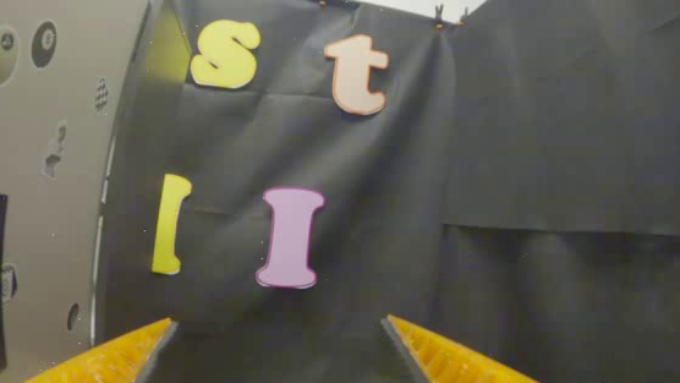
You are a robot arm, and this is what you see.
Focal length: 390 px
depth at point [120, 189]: 487 millimetres
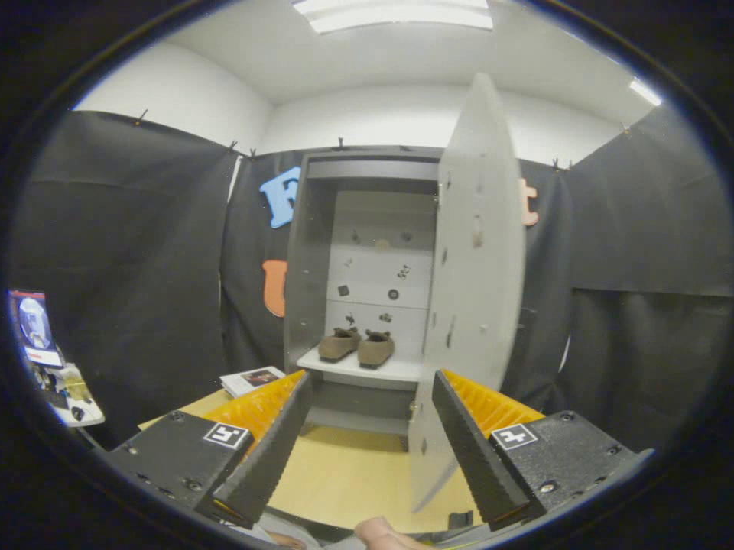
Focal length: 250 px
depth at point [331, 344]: 668 millimetres
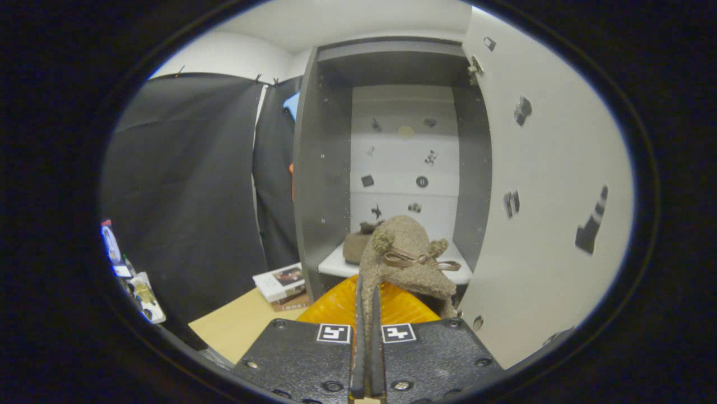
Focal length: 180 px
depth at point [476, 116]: 320 millimetres
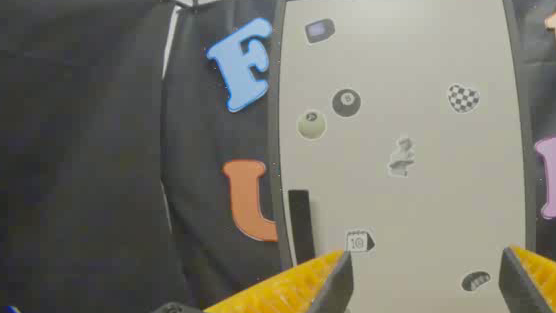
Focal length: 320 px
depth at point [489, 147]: 368 millimetres
